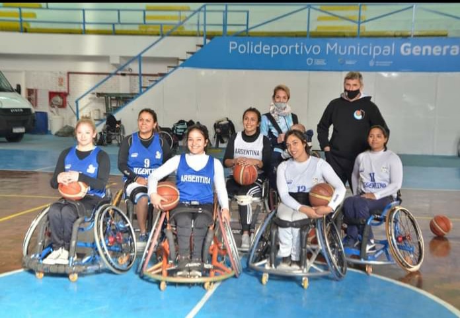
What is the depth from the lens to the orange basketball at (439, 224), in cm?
523.0
